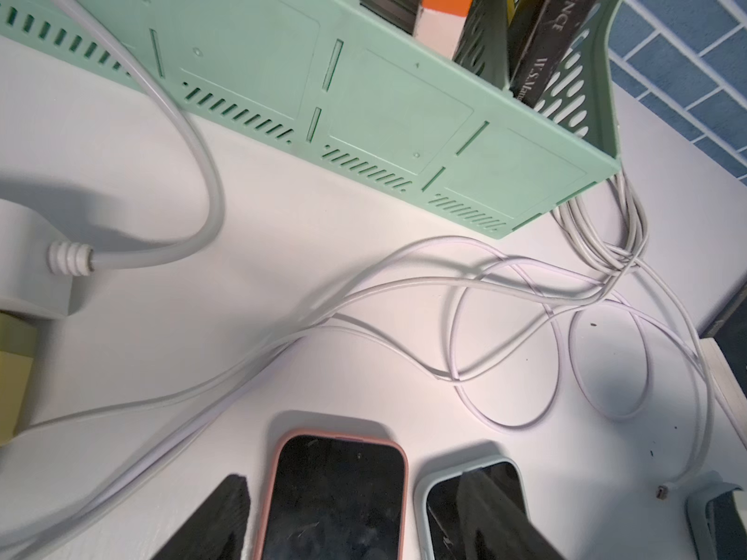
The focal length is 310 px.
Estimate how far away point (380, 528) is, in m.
0.158
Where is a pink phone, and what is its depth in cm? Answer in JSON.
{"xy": [334, 498], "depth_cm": 15.4}
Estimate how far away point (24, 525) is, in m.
0.119
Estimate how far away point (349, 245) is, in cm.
19.8
